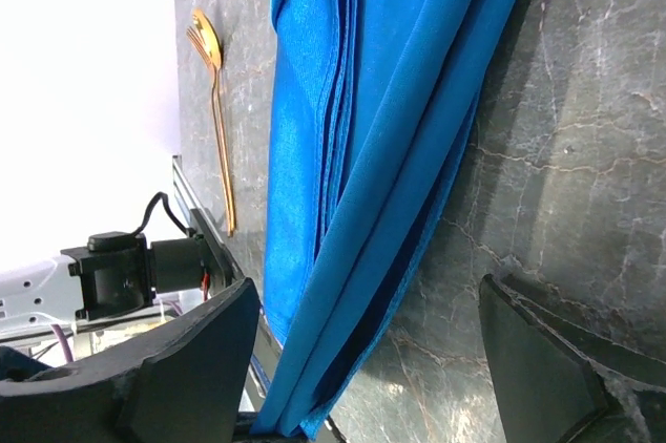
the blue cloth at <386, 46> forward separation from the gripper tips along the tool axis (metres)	0.093
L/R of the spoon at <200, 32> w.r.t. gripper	left
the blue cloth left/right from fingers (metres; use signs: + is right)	+0.007
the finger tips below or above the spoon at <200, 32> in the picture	below
